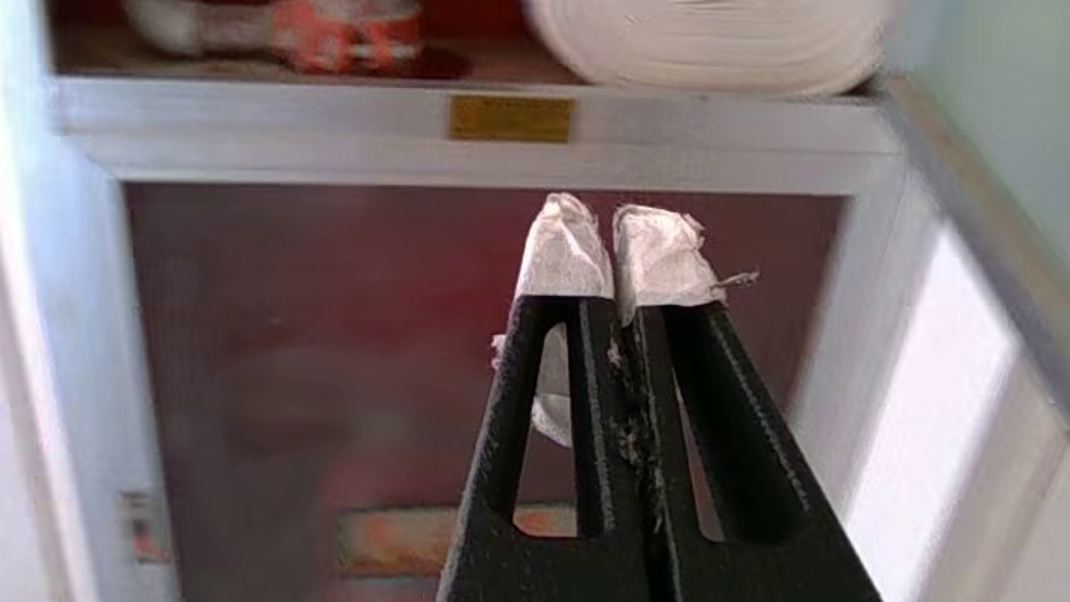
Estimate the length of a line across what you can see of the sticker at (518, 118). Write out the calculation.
True size ≈ 8.6 cm
Endpoints: (449, 116), (571, 121)
Size in the image = sqrt((571 - 449)^2 + (121 - 116)^2) = 122 px
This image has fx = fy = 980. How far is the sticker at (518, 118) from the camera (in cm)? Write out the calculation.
Depth = focal length * true size / size in the image = 980 * 8.6 / 122 = 69.1 cm
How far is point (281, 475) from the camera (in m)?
0.840
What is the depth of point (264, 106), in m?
0.667
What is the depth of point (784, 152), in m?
0.718
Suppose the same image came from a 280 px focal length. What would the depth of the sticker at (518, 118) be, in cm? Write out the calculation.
Depth = focal length * true size / size in the image = 280 * 8.6 / 122 = 19.7 cm
